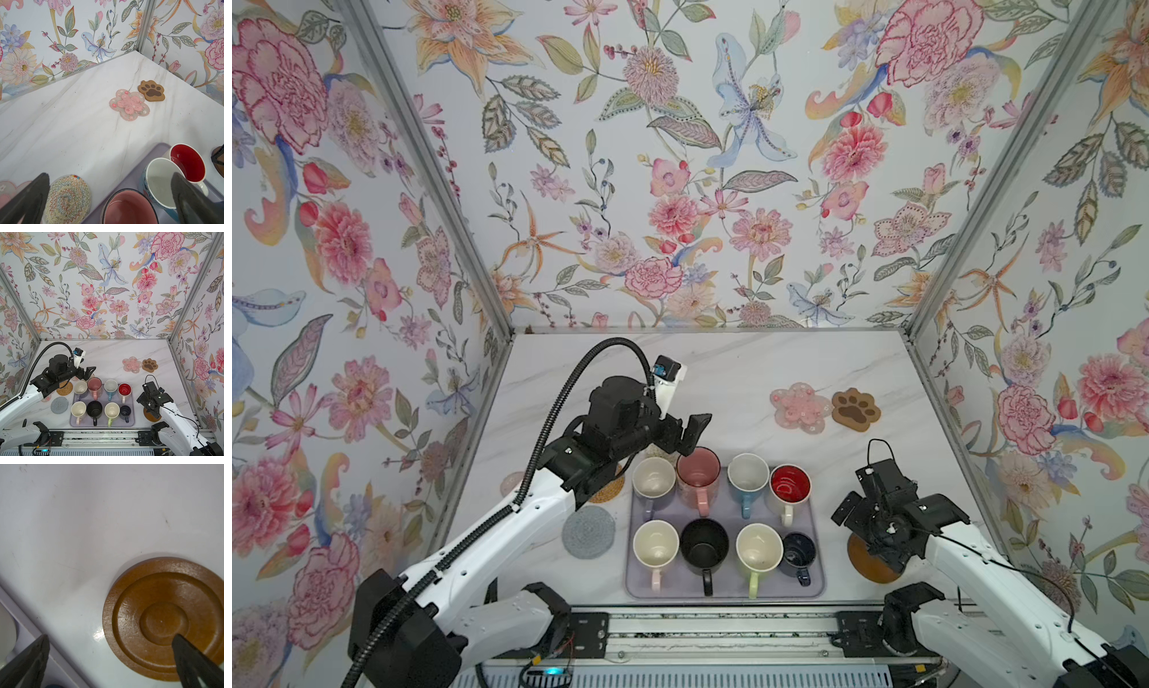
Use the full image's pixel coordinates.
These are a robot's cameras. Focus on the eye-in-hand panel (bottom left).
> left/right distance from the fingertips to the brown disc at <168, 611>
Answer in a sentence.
For the fingers to line up with the brown disc at <168, 611>, the hand should shift 5.3 centimetres right.
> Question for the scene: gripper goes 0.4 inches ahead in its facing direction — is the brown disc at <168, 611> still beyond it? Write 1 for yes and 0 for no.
1
